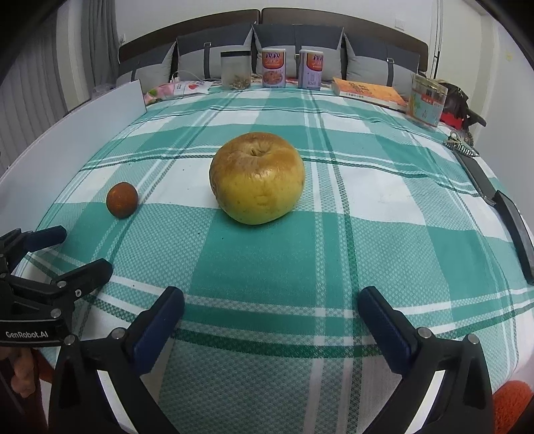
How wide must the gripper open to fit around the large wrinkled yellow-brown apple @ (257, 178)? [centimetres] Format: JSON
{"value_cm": 5.9}
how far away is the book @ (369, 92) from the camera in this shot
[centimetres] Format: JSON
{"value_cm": 41.3}
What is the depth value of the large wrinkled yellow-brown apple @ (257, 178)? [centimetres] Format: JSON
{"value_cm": 10.8}
